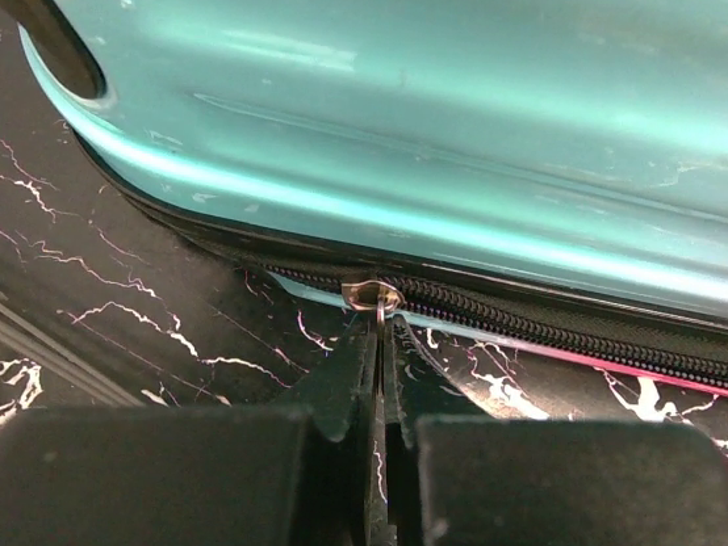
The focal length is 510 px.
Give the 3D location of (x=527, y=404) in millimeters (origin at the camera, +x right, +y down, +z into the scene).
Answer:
(77, 62, 238)

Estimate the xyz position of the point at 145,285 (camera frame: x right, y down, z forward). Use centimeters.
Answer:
(-10.9, 0.6, 26.0)

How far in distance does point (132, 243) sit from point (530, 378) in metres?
0.210

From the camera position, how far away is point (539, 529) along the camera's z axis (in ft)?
0.116

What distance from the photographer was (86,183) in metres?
0.276

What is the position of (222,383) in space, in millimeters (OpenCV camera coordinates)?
(-67, 52, 246)

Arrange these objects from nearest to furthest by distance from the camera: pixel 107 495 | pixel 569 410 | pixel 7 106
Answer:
pixel 107 495 < pixel 569 410 < pixel 7 106

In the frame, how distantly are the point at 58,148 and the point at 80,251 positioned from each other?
62mm

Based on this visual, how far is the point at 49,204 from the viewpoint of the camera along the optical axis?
0.273 metres

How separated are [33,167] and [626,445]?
1.055 feet

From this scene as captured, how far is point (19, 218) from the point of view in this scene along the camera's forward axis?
0.272 meters

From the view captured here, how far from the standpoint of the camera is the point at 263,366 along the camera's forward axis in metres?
0.247

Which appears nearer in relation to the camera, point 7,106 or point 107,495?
point 107,495

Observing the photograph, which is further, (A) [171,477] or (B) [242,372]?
(B) [242,372]

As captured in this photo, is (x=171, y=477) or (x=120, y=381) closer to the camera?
(x=171, y=477)

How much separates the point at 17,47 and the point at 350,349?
30.8 cm

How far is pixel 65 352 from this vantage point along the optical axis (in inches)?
9.94

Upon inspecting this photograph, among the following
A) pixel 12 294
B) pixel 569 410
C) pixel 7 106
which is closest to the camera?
pixel 569 410

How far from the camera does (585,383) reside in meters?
0.240

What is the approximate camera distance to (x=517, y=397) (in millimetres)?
239

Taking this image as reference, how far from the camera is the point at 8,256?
0.874ft

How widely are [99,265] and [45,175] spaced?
63 millimetres
